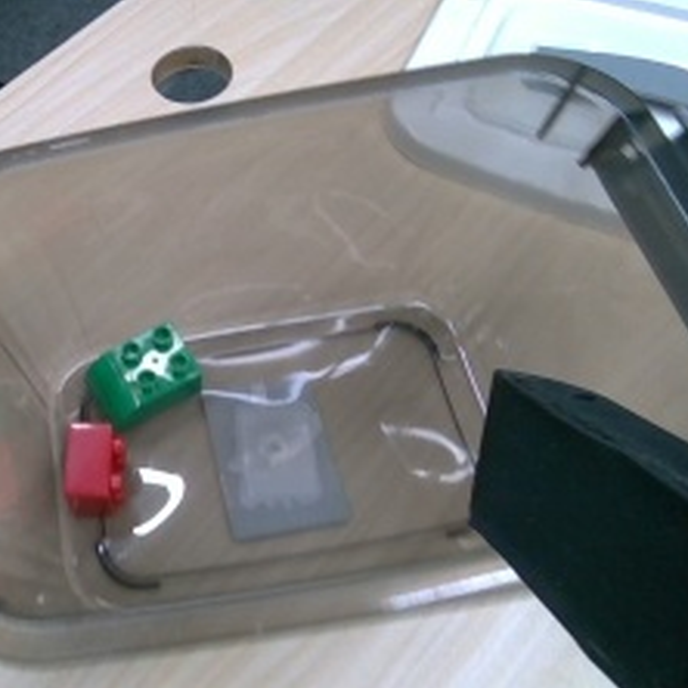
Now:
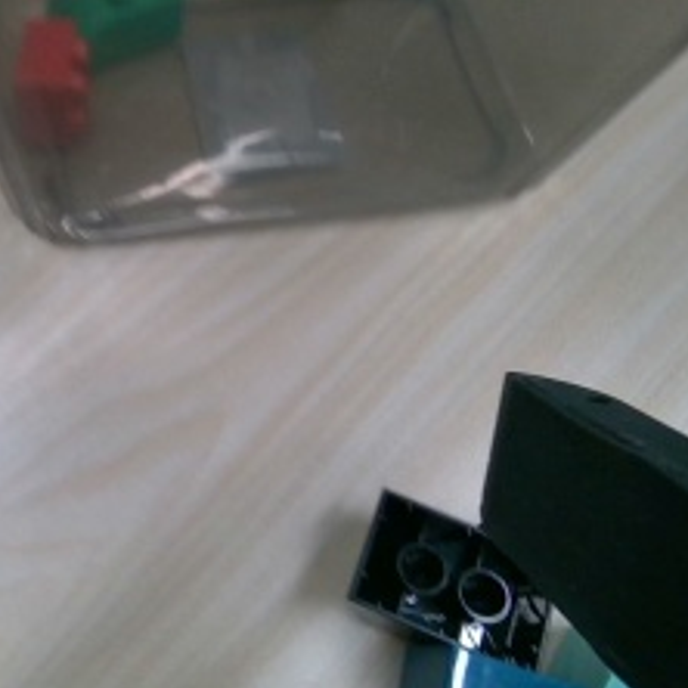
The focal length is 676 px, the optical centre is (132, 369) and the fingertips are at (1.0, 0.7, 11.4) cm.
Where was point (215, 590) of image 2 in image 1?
out of view
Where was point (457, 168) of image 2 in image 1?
[451, 514]
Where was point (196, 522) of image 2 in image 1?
out of view
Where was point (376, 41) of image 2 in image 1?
[373, 386]
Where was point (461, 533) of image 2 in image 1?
out of view
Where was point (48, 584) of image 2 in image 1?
out of view
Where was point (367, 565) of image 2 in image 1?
out of view
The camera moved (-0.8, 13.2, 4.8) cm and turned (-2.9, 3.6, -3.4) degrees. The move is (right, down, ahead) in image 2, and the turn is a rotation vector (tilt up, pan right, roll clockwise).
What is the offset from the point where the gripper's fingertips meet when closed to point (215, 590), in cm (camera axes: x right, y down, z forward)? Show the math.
Match in image 1: out of view, so can't triangulate
Depth ≈ 19.6 cm
Right of the camera = (x - centre x) · depth / focal length = (215 - 132) · 19.6 / 676 = 2.4 cm
Down from the camera = (y - centre y) · depth / focal length = (590 - 369) · 19.6 / 676 = 6.4 cm
Offset = (right, down, depth) - fingertips = (2.4, 6.4, 19.6) - (1.0, 0.7, 11.4) = (1.4, 5.7, 8.2) cm
Would closing now pinch that exact spot? no
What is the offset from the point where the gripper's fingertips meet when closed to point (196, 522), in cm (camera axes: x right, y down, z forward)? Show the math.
Match in image 1: out of view, so can't triangulate
Depth ≈ 20.4 cm
Right of the camera = (x - centre x) · depth / focal length = (196 - 132) · 20.4 / 676 = 1.9 cm
Down from the camera = (y - centre y) · depth / focal length = (522 - 369) · 20.4 / 676 = 4.6 cm
Offset = (right, down, depth) - fingertips = (1.9, 4.6, 20.4) - (1.0, 0.7, 11.4) = (0.9, 3.9, 9.0) cm
Would closing now pinch that exact spot? no
